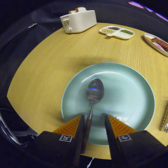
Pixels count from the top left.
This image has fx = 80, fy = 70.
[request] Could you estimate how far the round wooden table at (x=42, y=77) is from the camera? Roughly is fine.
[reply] 0.25 m
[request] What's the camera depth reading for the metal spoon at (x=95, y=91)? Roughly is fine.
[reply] 0.16 m
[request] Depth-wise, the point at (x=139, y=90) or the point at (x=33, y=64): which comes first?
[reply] The point at (x=139, y=90)
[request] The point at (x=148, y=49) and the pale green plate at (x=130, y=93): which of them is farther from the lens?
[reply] The point at (x=148, y=49)
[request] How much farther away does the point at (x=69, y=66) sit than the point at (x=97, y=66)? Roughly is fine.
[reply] 0.05 m
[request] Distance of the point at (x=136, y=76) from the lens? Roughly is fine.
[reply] 0.15 m
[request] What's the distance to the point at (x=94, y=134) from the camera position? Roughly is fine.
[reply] 0.13 m
